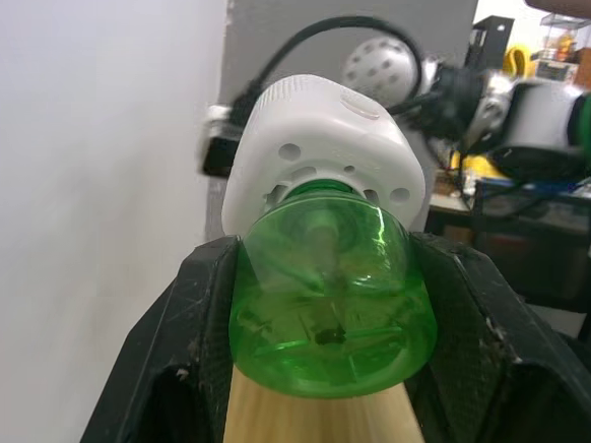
Looking at this photo, what's the depth of the point at <312, 168> (cm)?
10.9
is the point at <457, 311> more distant from the lens than the point at <481, 68>
Return a boolean.
False
How much extra depth does the point at <212, 29> have over the point at <292, 313> (cm)?
48.7
Along the viewing direction, how far away is the point at <382, 116> (cm)?
12.0
the depth at the point at <390, 352> (cm)?
8.4
Please compute the straight-line distance between the point at <390, 352> and the point at <292, 313>. [cm]
2.2
Now find how far the point at <382, 116> is from the point at <312, 168>. [cm]
3.0
